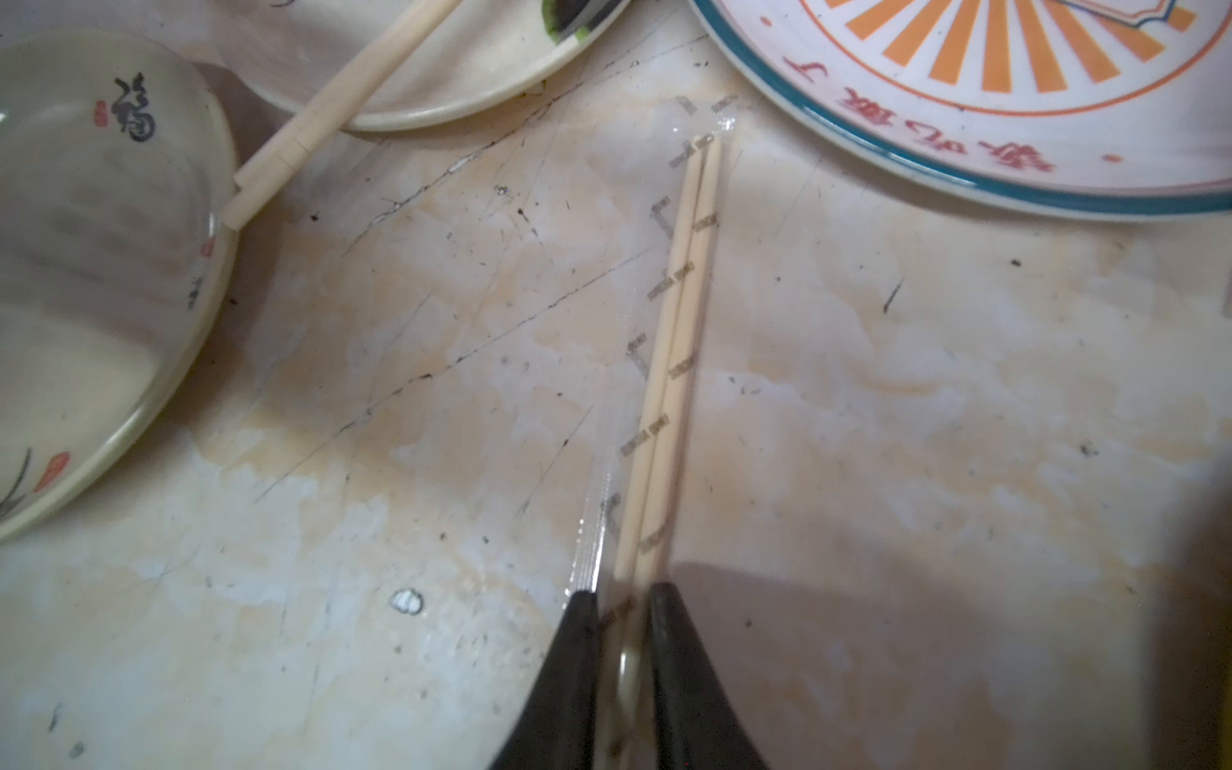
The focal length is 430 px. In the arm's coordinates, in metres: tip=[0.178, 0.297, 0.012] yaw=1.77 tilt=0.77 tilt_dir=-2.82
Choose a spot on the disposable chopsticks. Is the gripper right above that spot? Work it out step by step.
Disposable chopsticks: pixel (677, 313)
Going straight down, the gripper lands at: (624, 620)
Offset right in the picture ≈ 0.014 m
Offset up in the picture ≈ 0.071 m
Picture right, in the arm's axes = (cos(yaw), sin(yaw)) = (cos(1.77), sin(1.77)) = (-0.198, 0.980)
Picture up, in the arm's axes = (-sin(yaw), cos(yaw)) = (-0.980, -0.198)
Move = offset right × picture right + offset up × picture up = 0.014 × (-0.198, 0.980) + 0.071 × (-0.980, -0.198) = (-0.072, 0.000) m
New position = tip + move = (0.178, 0.297) + (-0.072, 0.000) = (0.106, 0.297) m
Distance to move = √((-0.072)² + 0.000²) = 0.072 m
Lined up (within 0.02 m)? 0.072 ≥ 0.02, so no
